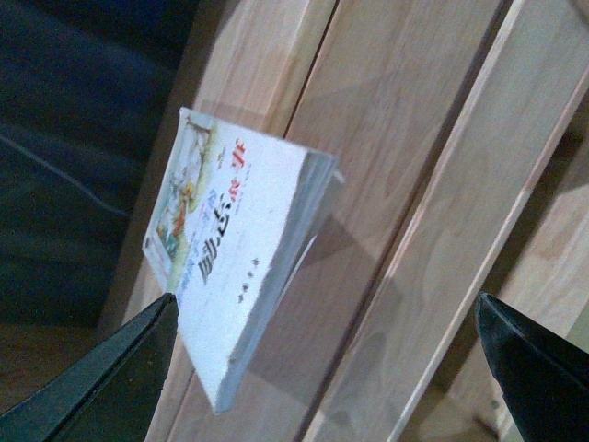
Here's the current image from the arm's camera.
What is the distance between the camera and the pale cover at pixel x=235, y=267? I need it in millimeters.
About 193 millimeters
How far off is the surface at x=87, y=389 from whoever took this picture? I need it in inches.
About 2.5 inches
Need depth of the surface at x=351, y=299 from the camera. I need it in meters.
About 0.338 meters
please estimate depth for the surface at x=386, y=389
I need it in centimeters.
About 43.2 centimeters
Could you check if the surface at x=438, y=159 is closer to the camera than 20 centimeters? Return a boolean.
False
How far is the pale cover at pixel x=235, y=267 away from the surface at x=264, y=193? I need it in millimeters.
About 42 millimeters
